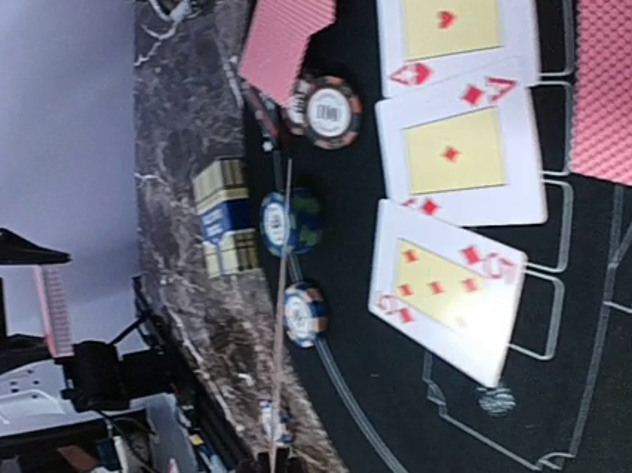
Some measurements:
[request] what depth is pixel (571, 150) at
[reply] approximately 163 millimetres
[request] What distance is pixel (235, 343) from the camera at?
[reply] approximately 459 millimetres
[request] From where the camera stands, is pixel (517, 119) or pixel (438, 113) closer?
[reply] pixel (517, 119)
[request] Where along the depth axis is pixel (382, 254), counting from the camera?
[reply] approximately 261 millimetres
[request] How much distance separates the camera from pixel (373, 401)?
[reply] approximately 283 millimetres
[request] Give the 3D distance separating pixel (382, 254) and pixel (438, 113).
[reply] approximately 81 millimetres
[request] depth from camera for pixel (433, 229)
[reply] approximately 227 millimetres
